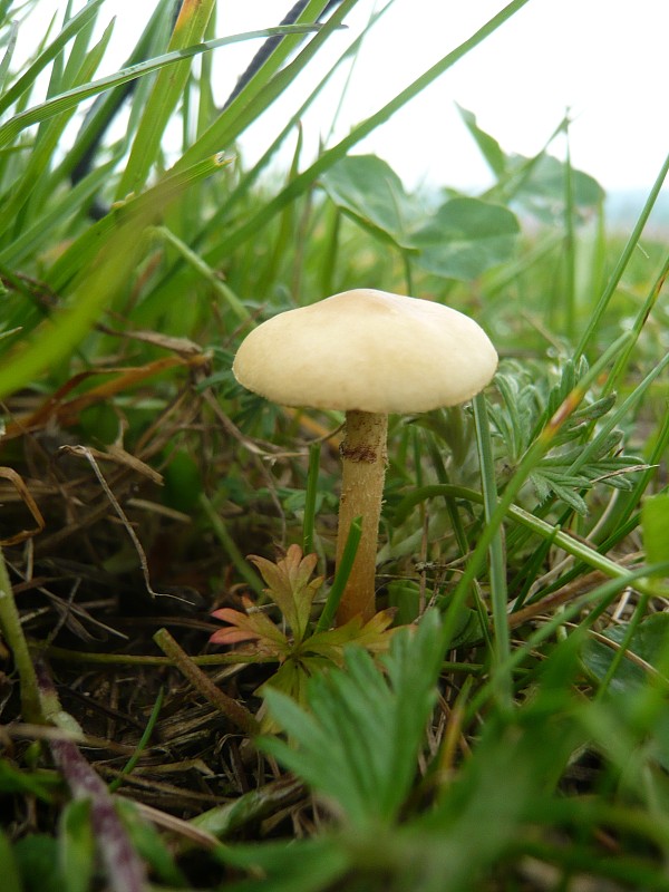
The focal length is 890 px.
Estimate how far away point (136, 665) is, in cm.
14.6
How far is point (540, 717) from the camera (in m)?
0.093
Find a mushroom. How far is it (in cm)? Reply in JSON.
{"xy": [366, 386], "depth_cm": 11.4}
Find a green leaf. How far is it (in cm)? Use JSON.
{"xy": [364, 725], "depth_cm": 9.6}
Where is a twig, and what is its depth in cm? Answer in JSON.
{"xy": [206, 685], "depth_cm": 12.7}
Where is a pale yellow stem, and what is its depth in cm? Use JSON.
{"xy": [361, 505], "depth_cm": 14.0}
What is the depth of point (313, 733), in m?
0.095
